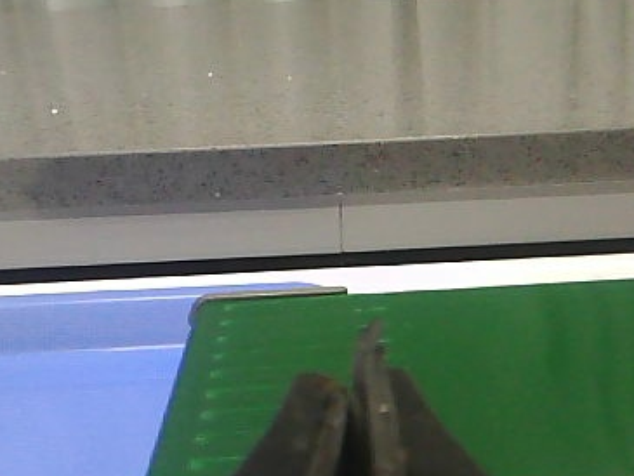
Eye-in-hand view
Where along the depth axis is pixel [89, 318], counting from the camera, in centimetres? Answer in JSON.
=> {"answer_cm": 52.1}
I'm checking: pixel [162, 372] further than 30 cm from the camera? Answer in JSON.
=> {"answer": true}
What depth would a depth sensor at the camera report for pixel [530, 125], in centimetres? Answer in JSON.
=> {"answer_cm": 58.8}
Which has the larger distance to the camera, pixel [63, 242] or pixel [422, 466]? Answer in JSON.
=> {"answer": "pixel [63, 242]"}
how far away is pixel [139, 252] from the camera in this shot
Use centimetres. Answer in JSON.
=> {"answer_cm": 61.8}
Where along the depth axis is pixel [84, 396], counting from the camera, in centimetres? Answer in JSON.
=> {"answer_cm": 47.9}
